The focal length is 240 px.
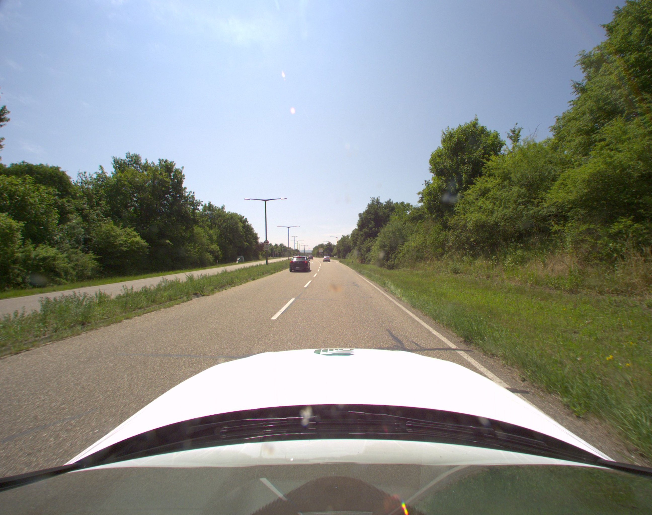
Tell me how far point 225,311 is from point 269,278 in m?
9.80

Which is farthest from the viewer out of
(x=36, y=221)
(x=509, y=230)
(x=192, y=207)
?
(x=192, y=207)

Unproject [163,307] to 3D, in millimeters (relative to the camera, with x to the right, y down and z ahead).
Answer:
(-5028, 1532, 7337)

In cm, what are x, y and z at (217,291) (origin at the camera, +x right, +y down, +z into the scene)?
(-499, 152, 1074)

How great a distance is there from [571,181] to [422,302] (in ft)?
27.3

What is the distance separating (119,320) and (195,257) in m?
37.2

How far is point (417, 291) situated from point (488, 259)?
8.07 m

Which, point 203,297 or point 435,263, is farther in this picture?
point 435,263

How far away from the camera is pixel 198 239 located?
139 ft

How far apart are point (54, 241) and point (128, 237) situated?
5890 mm

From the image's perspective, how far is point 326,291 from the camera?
1073cm

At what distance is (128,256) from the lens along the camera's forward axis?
921 inches

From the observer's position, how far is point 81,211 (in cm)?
2356

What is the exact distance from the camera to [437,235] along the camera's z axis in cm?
2154

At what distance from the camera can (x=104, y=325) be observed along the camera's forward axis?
5463 millimetres

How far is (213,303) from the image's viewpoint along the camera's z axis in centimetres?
813

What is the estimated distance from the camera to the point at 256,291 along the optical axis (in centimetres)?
1086

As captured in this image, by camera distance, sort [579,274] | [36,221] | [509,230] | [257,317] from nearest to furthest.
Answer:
[257,317] < [579,274] < [509,230] < [36,221]

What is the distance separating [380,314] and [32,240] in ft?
80.4

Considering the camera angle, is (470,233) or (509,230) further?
(470,233)

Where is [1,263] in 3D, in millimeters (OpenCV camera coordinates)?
(-17640, 409, 13088)

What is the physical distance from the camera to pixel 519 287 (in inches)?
390
